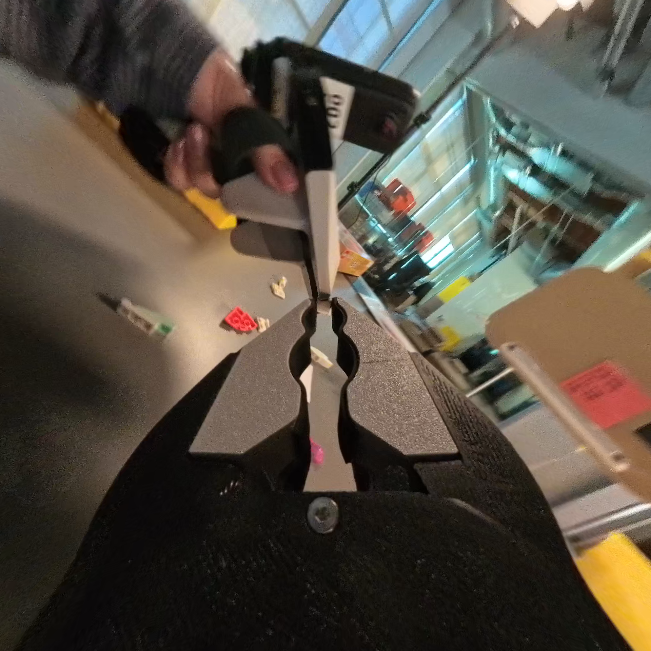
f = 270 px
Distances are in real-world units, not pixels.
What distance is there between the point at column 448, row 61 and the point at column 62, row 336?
Best guess: 4.09m.
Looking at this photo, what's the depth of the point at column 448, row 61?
It's 2.83m away.
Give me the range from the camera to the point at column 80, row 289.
Close to 0.15m.
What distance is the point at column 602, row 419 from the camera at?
The camera is 0.40m from the point at column 602, row 419.
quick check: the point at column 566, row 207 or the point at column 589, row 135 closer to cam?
Pretty sure it's the point at column 589, row 135.
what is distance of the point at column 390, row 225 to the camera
I'd say 4.38m.
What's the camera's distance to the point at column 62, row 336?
Around 0.13m.
